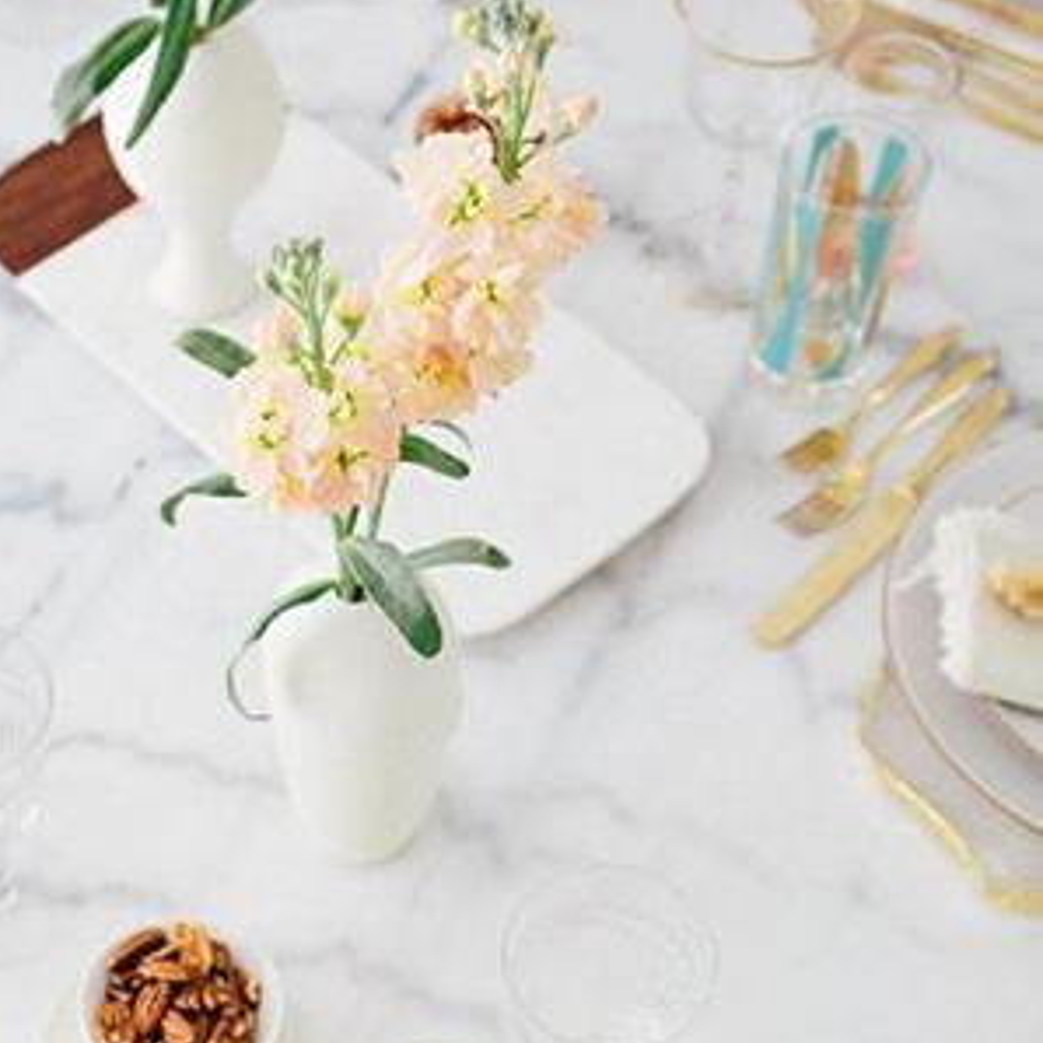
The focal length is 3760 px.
### What's the range from the camera to the spot at pixel x=1002, y=432?
1.70m

### Roughly how far is the white marble tray at x=523, y=439 from the spot at pixel x=1037, y=456 in the actual scene?
0.23m

### How far back from the lens is the white marble tray at x=523, y=439?
1.69m

### More than 1.1m between the camera and the spot at pixel x=873, y=624? Answer yes or no.
yes

### please estimate depth for the spot at pixel x=1037, y=456
1.64m

### Given 3.6m, is the spot at pixel x=99, y=649 nearer the camera than that? Answer yes or no.
yes

### Distance from the spot at pixel x=99, y=649 to the spot at pixel x=873, y=624?
0.34m

